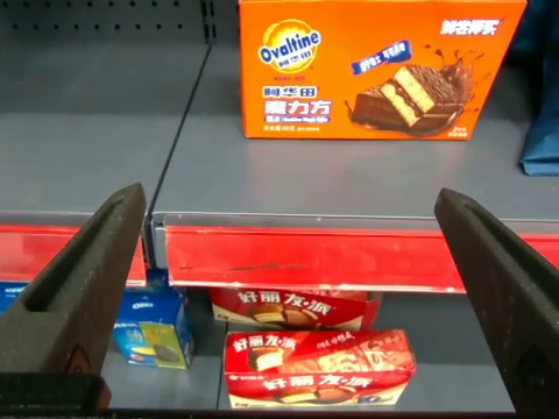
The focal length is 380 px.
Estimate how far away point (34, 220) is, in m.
0.25
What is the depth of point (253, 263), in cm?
24.7
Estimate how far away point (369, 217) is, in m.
0.24
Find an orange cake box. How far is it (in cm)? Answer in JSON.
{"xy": [367, 69], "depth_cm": 26.3}
